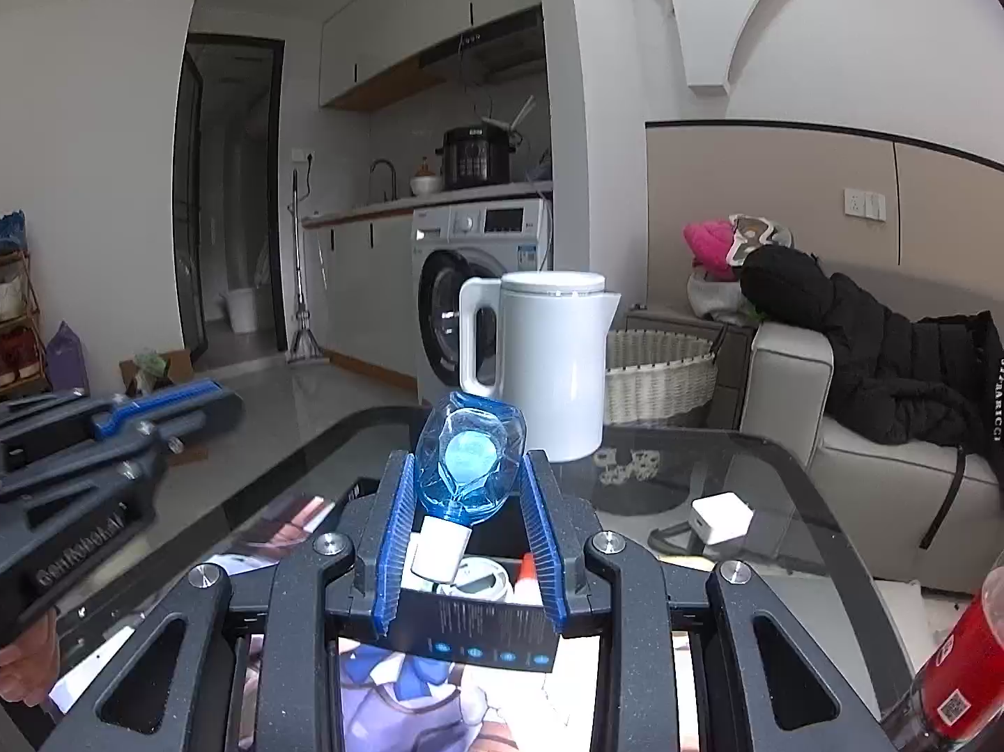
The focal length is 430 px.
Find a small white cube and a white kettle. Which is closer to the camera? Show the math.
Small white cube: pixel (719, 518), depth ≈ 33.9 cm
White kettle: pixel (552, 317), depth ≈ 48.0 cm
Depths: 33.9 < 48.0
Closer to the camera: small white cube
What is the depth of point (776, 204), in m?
1.17
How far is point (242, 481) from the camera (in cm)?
124.4
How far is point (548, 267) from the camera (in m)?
1.30
